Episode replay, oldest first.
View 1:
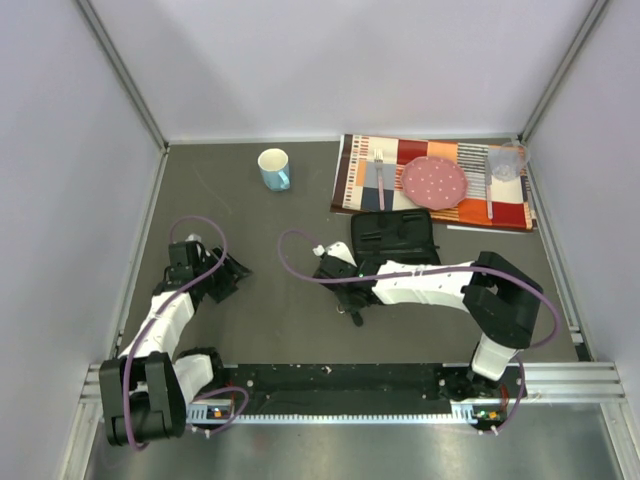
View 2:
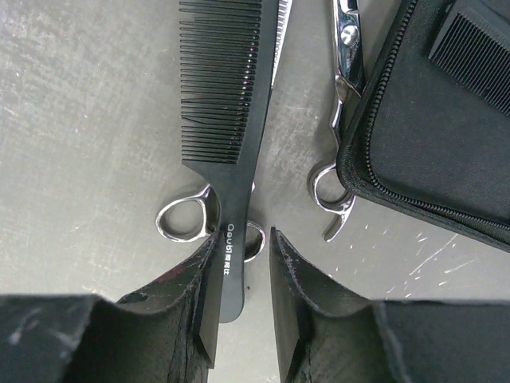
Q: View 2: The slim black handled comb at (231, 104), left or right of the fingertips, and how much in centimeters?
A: Left: 0.6 cm
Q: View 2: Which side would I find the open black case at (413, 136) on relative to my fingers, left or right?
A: Right
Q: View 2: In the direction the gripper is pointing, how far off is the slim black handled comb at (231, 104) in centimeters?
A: Approx. 3.5 cm
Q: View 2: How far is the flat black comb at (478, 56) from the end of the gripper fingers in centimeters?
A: Approx. 12.4 cm
